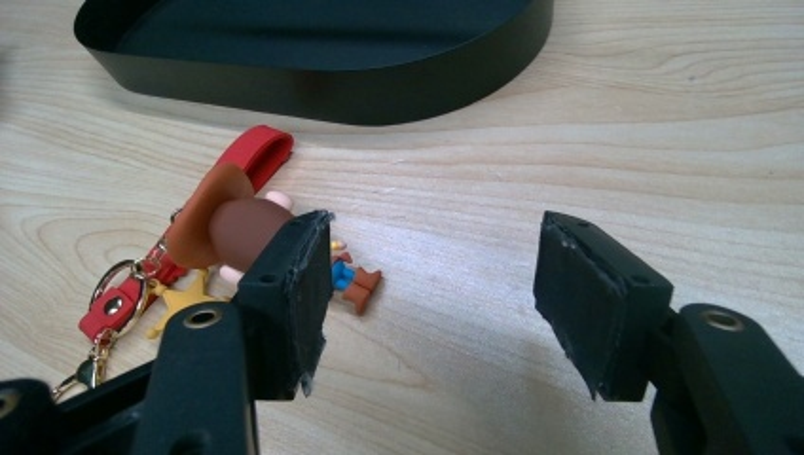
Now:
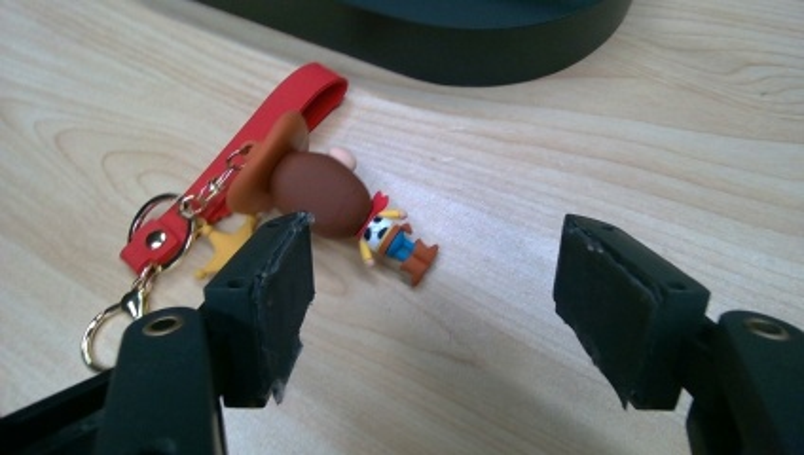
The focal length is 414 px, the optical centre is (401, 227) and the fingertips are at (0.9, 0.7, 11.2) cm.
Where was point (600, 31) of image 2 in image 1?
[525, 51]
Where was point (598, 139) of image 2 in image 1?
[534, 146]
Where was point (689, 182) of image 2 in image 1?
[631, 171]
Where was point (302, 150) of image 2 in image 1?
[240, 198]
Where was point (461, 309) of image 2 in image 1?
[409, 332]
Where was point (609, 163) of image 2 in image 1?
[548, 167]
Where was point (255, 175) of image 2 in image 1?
[191, 225]
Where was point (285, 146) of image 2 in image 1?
[220, 195]
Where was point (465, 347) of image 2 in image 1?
[415, 371]
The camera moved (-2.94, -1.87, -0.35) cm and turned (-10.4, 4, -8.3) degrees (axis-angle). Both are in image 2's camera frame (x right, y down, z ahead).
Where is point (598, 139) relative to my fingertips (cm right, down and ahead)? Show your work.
Match in image 1: (534, 146)
Lens distortion: small
With the camera's turn undone = (534, 146) rotated by (10.4, -4, 8.3) degrees = (524, 86)
Parallax in x = 524 - 598 = -74 px
Pixels from centre = 524 - 401 = 123 px
Depth = (focal length * move right - pixels from centre * move ahead) / parallax = (414 * (-2.94) - 123 * (-0.35)) / (-74) = (-1217.16 - (-43.05)) / (-74) = -1174.11 / (-74) = 15.9 cm
Right of the camera = (x - centre x) * depth / focal length = (598 - 401) * 15.9 / 414 = 7.6 cm
Down from the camera = (y - centre y) * depth / focal length = (139 - 227) * 15.9 / 414 = -3.4 cm
Offset = (right, down, depth) - fingertips = (7.6, -3.4, 15.9) - (0.9, 0.7, 11.2) = (6.7, -4.1, 4.7) cm
Would the fingertips close on that exact spot? no
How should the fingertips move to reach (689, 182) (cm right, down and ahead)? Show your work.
Match in image 1: (631, 171)
Lens distortion: small
With the camera's turn undone = (631, 171) rotated by (10.4, -4, 8.3) degrees = (613, 128)
Parallax in x = 613 - 689 = -76 px
Pixels from centre = 613 - 401 = 212 px
Depth = (focal length * move right - pixels from centre * move ahead) / parallax = (414 * (-2.94) - 212 * (-0.35)) / (-76) = (-1217.16 - (-74.2)) / (-76) = -1142.96 / (-76) = 15.0 cm
Right of the camera = (x - centre x) * depth / focal length = (689 - 401) * 15.0 / 414 = 10.4 cm
Down from the camera = (y - centre y) * depth / focal length = (182 - 227) * 15.0 / 414 = -1.6 cm
Offset = (right, down, depth) - fingertips = (10.4, -1.6, 15.0) - (0.9, 0.7, 11.2) = (9.5, -2.3, 3.8) cm
Would the fingertips close on that exact spot? no
